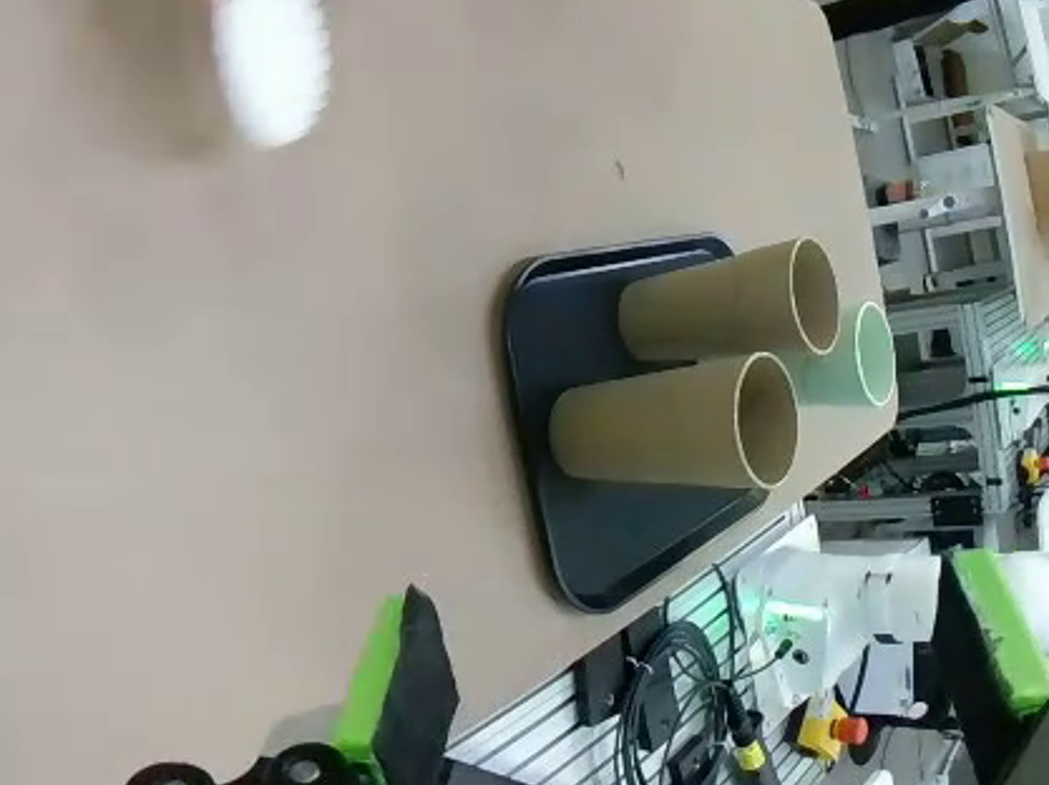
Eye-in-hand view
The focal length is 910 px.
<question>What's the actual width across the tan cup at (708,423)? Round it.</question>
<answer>0.07 m</answer>
